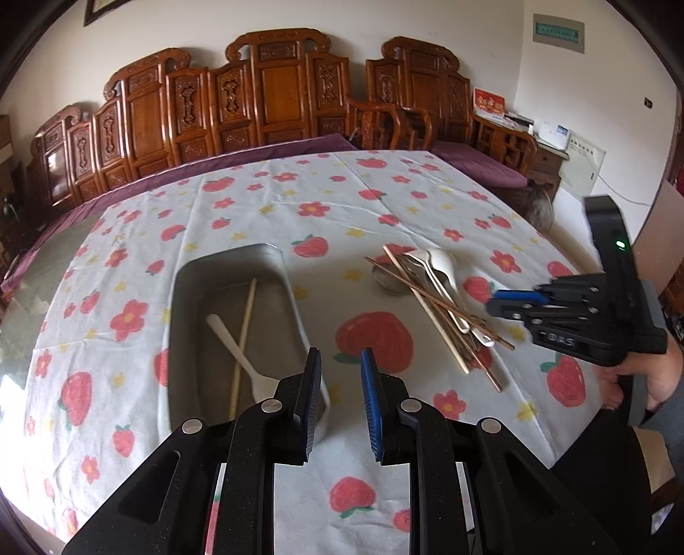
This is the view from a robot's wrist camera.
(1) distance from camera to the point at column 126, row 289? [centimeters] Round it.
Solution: Approximately 30 cm.
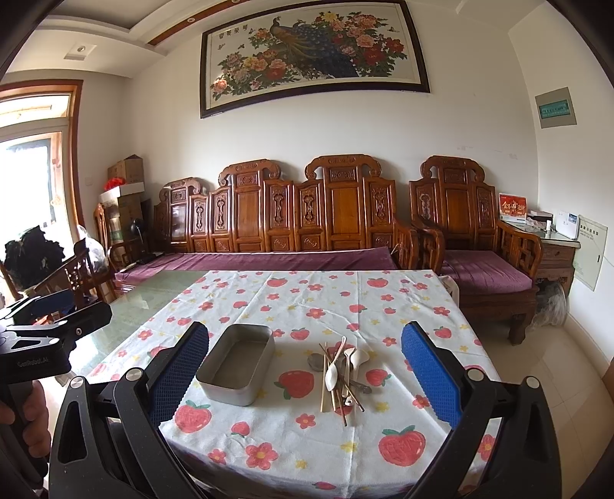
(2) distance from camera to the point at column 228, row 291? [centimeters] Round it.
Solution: Approximately 87 cm.
